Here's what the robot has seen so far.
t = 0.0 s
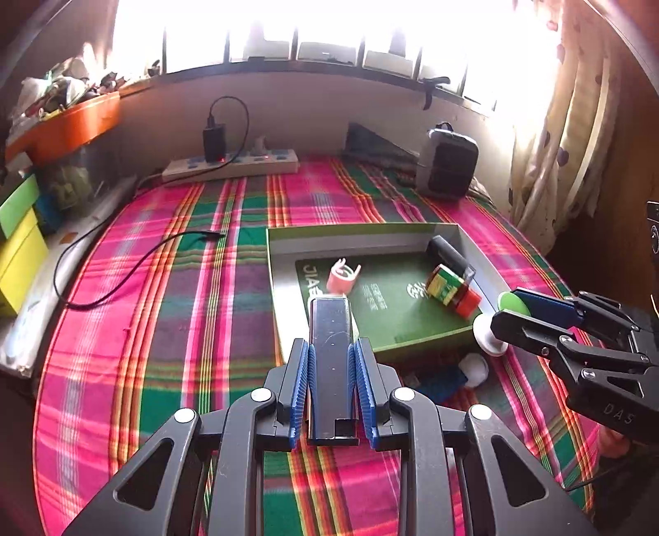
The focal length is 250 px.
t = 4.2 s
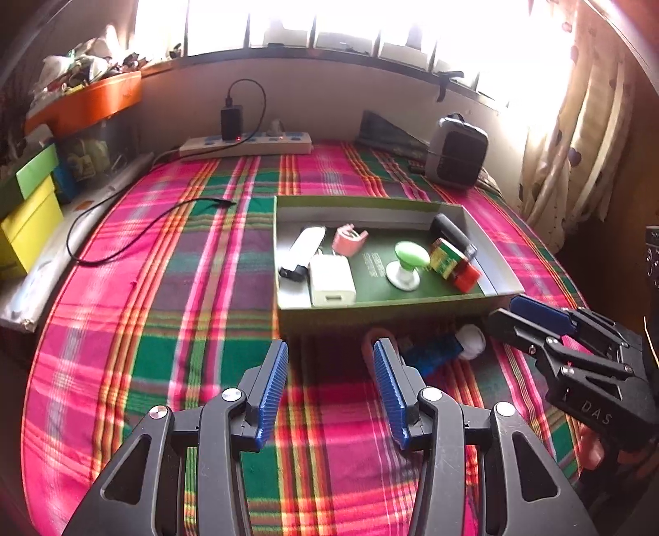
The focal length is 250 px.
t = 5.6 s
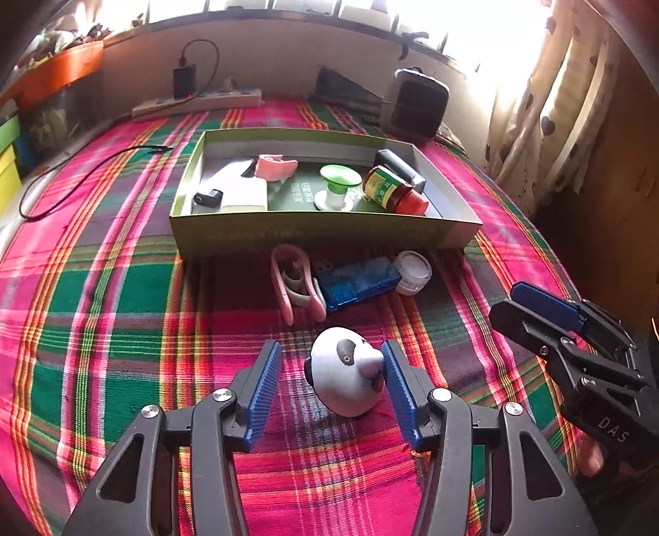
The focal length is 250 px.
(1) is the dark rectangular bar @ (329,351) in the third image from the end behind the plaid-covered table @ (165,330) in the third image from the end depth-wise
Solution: nope
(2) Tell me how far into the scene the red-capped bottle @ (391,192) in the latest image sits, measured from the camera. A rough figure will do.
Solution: 201 mm
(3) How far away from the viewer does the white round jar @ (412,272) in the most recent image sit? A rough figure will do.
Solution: 159 mm
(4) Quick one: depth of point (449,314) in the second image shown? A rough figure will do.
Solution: 197 mm
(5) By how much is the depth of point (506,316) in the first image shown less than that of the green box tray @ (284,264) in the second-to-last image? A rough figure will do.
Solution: 101 mm
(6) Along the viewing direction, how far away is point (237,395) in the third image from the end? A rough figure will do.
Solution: 162 mm
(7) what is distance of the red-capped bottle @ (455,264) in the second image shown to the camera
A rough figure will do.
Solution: 224 mm
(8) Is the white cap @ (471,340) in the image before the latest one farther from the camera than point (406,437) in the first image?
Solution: yep
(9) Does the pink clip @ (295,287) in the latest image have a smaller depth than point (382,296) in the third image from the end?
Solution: yep
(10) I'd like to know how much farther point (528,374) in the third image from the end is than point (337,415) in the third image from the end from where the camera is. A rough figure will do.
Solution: 97 mm
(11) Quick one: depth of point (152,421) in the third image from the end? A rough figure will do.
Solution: 132 mm
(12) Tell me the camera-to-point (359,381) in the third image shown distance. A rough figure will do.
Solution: 105 mm
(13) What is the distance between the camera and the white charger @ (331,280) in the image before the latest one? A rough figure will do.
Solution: 197 mm
